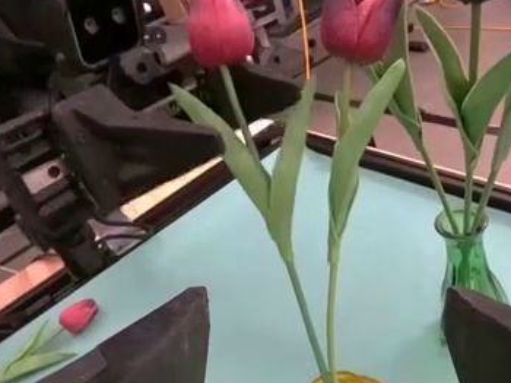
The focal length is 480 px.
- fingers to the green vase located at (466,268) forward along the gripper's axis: 22 centimetres
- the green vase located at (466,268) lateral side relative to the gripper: right
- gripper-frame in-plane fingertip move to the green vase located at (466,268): 12 centimetres to the right; 10 centimetres down
